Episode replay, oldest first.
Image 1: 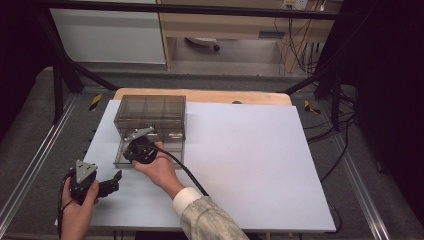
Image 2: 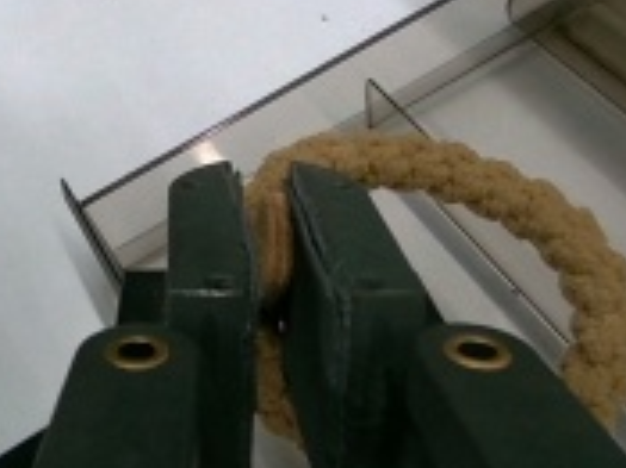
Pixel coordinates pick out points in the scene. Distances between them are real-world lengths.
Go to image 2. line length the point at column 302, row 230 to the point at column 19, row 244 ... 11 centimetres
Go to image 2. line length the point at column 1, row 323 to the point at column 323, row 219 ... 11 centimetres
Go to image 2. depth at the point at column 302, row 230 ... 8 centimetres
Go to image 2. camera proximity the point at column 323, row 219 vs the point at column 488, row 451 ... The point at column 488, row 451
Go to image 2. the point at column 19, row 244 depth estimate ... 17 centimetres
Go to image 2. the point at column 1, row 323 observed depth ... 16 centimetres
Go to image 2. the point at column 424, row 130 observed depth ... 18 centimetres
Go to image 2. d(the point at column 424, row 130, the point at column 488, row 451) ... 13 centimetres
